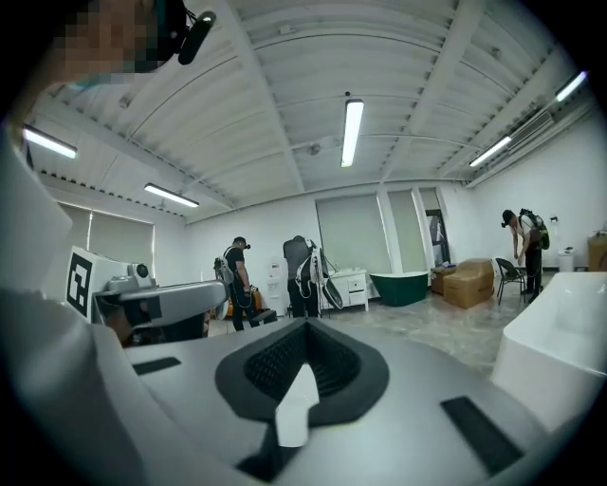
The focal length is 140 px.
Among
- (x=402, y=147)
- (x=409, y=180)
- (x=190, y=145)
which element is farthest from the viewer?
(x=409, y=180)

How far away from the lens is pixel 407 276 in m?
2.367

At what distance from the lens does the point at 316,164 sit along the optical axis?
256.1 centimetres

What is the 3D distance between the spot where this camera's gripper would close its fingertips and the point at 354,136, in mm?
2075

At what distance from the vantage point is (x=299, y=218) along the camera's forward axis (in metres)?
3.385

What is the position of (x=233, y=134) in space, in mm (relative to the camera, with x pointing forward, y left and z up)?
(1533, 987, 1522)

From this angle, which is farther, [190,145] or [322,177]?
[322,177]

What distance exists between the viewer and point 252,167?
2351 millimetres

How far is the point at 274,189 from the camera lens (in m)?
3.301

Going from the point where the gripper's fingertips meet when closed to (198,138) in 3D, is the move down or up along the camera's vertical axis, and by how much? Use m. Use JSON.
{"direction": "up", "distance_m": 1.522}

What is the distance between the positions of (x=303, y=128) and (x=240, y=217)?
2.718 metres

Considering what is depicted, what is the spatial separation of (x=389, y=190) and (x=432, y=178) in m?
1.306

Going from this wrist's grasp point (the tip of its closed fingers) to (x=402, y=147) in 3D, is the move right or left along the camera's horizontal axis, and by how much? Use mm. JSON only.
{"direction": "right", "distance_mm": 1637}

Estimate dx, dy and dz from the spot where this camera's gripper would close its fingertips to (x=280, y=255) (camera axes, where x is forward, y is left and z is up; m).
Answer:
(3.235, 0.608, -0.179)

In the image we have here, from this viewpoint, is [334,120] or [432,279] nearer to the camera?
[334,120]

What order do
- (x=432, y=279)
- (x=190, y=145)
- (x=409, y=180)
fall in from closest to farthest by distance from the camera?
(x=190, y=145)
(x=432, y=279)
(x=409, y=180)

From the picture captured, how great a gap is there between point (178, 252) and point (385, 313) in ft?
17.775

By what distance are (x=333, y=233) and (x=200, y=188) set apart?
3.078 meters

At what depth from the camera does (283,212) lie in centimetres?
344.4

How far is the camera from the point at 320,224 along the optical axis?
342.6 centimetres

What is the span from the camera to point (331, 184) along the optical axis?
3153mm

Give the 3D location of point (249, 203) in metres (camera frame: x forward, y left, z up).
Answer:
(3.438, 1.441, 1.085)

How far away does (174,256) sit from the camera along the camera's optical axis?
3.231m

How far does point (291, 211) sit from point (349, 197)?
1.485 m

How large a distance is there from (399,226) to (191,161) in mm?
4515

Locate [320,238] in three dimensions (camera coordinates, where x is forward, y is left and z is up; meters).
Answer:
(3.292, -0.320, 0.169)

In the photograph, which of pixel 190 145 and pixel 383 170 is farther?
pixel 383 170
